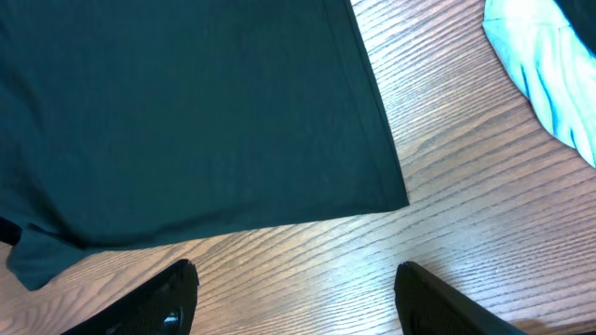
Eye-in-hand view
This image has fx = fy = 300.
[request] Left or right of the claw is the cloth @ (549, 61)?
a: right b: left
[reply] a: right
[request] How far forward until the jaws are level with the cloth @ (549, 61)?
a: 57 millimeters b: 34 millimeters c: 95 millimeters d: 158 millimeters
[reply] d: 158 millimeters
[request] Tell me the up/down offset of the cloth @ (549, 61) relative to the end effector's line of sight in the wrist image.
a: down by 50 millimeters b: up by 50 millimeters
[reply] b: up by 50 millimeters
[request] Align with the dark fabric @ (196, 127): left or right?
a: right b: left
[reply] b: left
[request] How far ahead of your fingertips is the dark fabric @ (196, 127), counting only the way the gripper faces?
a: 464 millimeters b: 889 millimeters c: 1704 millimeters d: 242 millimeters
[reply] d: 242 millimeters
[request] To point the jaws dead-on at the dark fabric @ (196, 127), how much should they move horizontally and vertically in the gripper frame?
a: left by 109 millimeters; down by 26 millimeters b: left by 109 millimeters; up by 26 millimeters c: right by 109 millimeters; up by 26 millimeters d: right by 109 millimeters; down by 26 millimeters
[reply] a: left by 109 millimeters; down by 26 millimeters
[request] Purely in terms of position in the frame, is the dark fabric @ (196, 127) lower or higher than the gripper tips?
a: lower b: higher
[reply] b: higher
